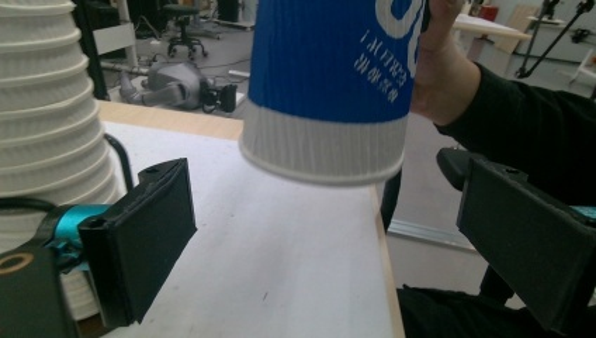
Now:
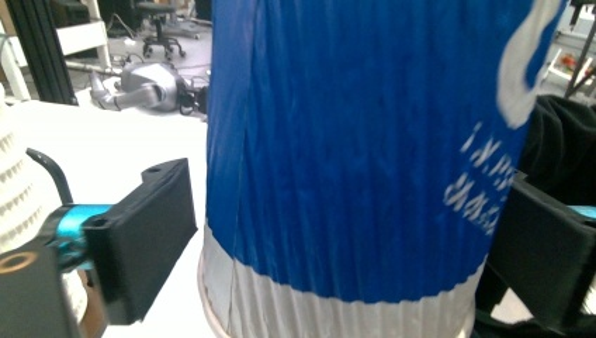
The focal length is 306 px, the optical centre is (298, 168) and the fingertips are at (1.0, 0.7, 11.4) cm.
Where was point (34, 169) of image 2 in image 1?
[107, 148]
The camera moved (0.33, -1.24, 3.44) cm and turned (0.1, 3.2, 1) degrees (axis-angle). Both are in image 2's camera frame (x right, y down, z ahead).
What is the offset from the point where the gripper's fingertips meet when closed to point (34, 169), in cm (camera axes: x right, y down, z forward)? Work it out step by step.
In image 1: (107, 148)
Lens distortion: small
Without the rotation = (107, 148) rotated by (-0.1, -3.2, -1) degrees = (82, 151)
Parallax in x = 82 - 34 = 48 px
Pixels from centre = 82 - 298 = -216 px
Depth = (focal length * move right - pixels from centre * move ahead) / parallax = (306 * 0.33 - (-216) * 3.44) / 48 = (100.98 - (-743.04)) / 48 = 844.02 / 48 = 17.6 cm
Right of the camera = (x - centre x) * depth / focal length = (34 - 298) * 17.6 / 306 = -15.2 cm
Down from the camera = (y - centre y) * depth / focal length = (169 - 168) * 17.6 / 306 = 0.1 cm
From the fingertips = (right, down, depth) - fingertips = (-15.2, 0.1, 17.6) - (1.0, 0.7, 11.4) = (-16.2, -0.6, 6.2) cm
Between the fingers? no
